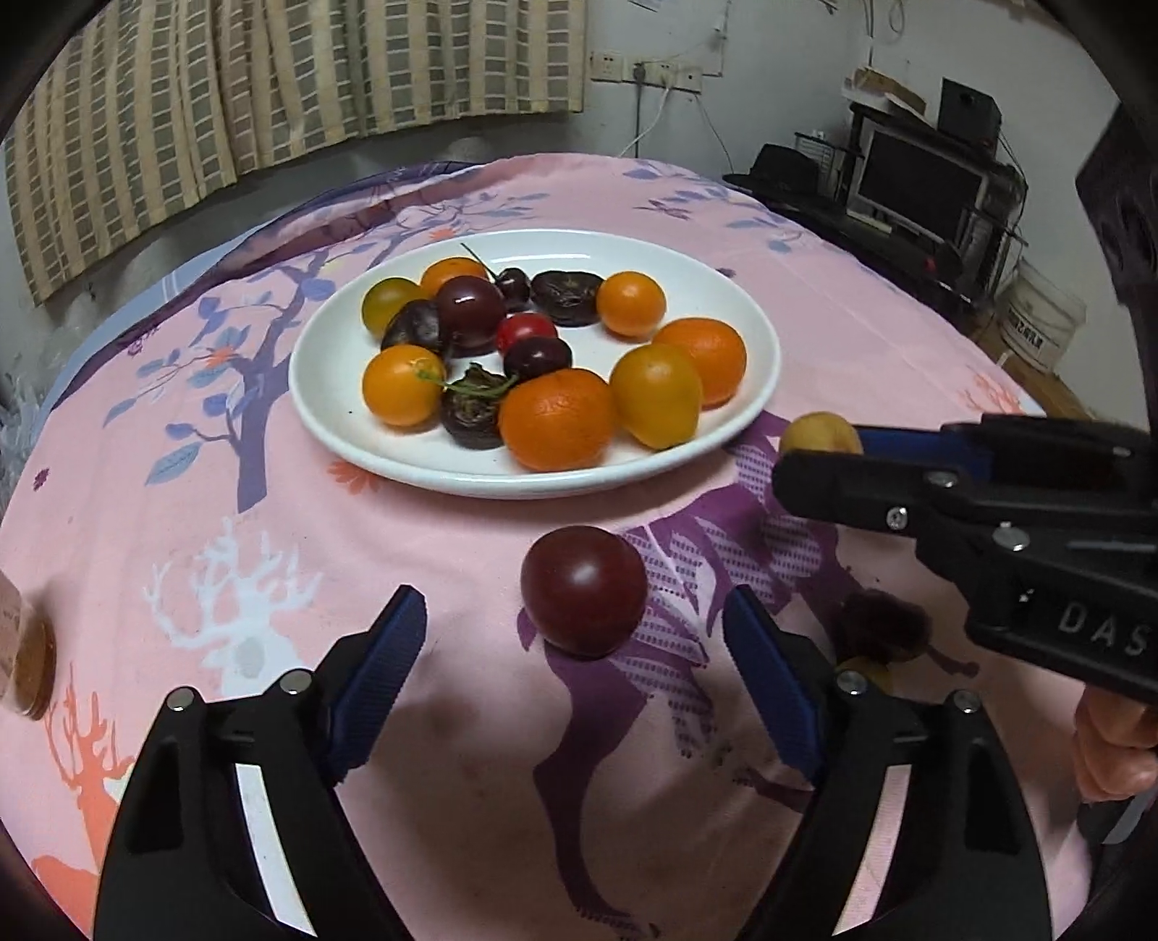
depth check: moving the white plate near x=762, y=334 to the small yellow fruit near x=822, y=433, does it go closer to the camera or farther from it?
closer
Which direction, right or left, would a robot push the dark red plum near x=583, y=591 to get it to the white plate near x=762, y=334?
right
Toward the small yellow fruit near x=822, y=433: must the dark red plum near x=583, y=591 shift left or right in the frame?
right
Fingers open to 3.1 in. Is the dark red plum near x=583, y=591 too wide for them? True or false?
false
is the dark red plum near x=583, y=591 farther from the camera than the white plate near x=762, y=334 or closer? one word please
closer
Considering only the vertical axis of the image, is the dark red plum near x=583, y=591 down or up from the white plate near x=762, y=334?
down
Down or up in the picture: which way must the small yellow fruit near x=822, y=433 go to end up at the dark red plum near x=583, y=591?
down
